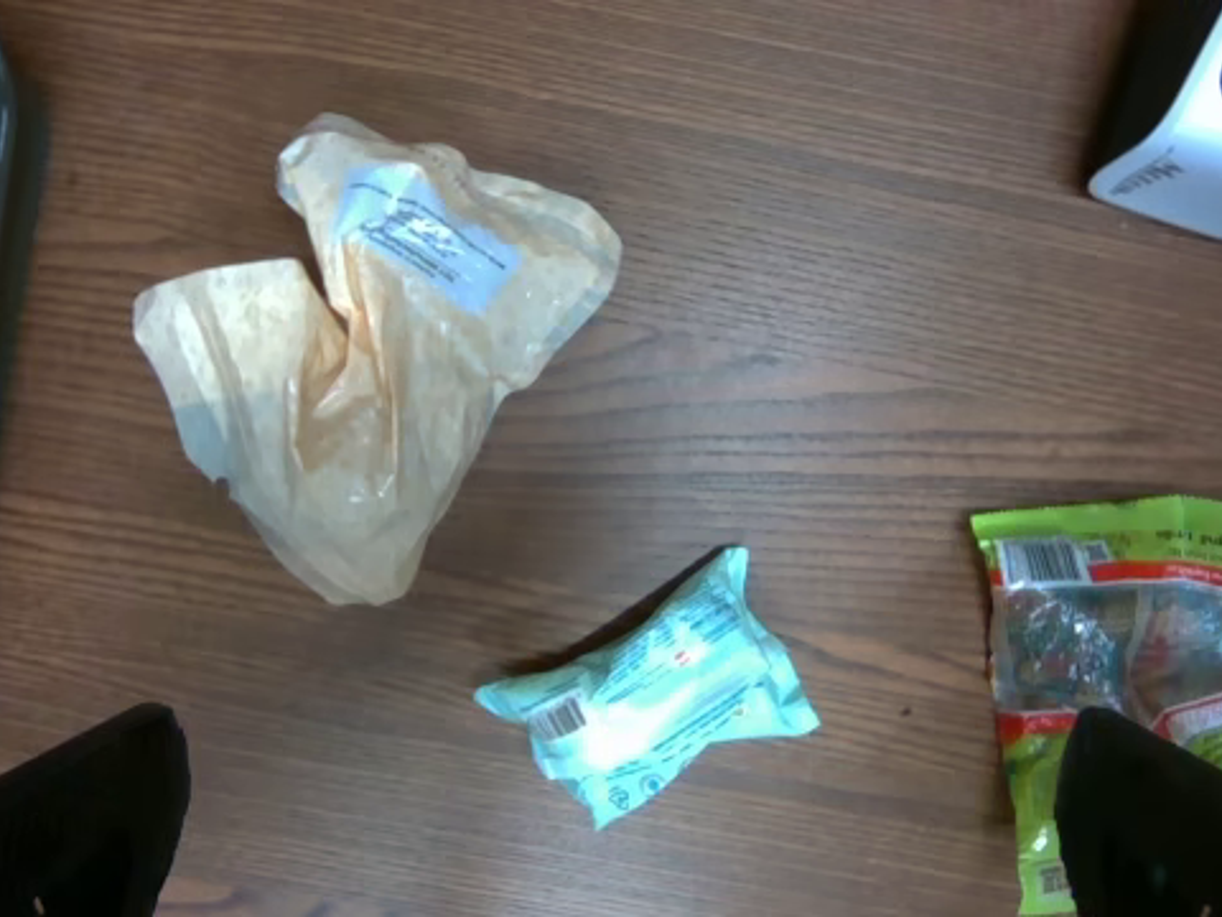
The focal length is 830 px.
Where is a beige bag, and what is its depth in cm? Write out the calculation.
Location: (334, 398)
Endpoints: (235, 498), (464, 161)
Size in pixels = √((464 - 235)² + (498 - 161)²) = 407 px
Actual size ≈ 15.9 cm
Depth = focal length · actual size / size in pixels = 830 · 15.9 / 407 = 32.4 cm
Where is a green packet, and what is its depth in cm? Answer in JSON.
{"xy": [1131, 582], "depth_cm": 36.3}
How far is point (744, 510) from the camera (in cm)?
37.9
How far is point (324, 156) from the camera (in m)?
0.307
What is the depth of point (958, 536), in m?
0.386
